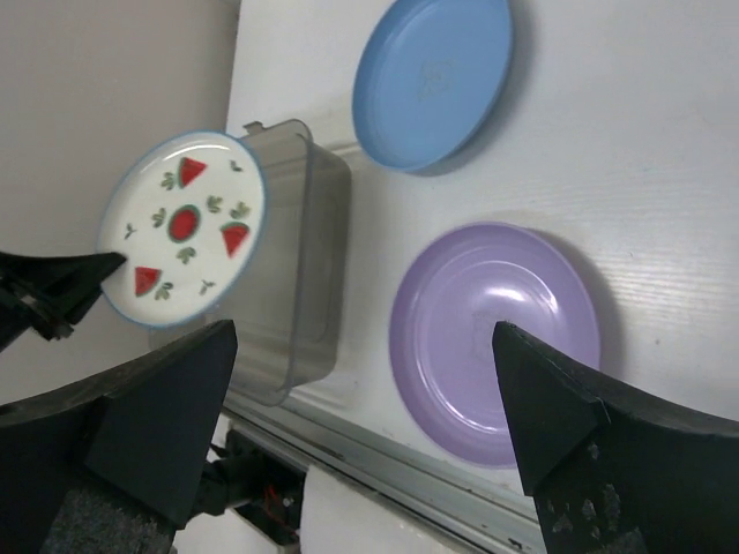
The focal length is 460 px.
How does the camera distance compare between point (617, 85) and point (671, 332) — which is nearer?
point (671, 332)

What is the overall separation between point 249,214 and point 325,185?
10.5 centimetres

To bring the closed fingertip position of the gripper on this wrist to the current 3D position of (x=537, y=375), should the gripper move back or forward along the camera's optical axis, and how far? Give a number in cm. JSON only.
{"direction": "back", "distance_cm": 4.2}

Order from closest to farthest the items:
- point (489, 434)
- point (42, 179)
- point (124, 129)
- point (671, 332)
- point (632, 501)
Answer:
point (632, 501) < point (671, 332) < point (489, 434) < point (42, 179) < point (124, 129)

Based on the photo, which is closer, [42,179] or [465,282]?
[465,282]

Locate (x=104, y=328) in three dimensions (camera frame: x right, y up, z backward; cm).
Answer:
(-45.7, -9.1, -74.5)

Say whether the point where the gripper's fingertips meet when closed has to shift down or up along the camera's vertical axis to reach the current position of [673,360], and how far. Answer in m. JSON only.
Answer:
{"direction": "down", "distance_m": 0.038}

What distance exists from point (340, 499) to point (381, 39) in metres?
0.515

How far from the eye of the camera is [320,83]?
2.007 feet

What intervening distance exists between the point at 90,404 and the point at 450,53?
45.6cm

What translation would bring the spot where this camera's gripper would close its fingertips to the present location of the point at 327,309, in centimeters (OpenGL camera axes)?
(-5.5, -2.3, -37.7)

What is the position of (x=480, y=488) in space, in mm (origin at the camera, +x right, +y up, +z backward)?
(89, -189, -396)

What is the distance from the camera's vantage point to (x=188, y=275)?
0.431 metres

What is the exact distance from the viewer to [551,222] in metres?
0.361

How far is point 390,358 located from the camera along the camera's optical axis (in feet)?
1.442

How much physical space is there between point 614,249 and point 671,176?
6.0 cm

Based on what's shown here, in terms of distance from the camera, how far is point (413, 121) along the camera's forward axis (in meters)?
0.474

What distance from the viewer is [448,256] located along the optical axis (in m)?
0.429

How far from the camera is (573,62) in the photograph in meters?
0.359

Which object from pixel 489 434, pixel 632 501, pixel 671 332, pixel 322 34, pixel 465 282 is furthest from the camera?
pixel 322 34

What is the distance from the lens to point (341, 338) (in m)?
0.535

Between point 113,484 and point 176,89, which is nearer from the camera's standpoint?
point 113,484

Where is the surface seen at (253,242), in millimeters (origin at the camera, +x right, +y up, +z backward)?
(-113, 28, -406)

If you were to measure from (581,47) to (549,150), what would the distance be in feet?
0.272

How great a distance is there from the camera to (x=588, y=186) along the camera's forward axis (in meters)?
0.343

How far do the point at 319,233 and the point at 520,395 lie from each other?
0.388m

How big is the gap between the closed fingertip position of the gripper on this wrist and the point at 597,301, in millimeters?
246
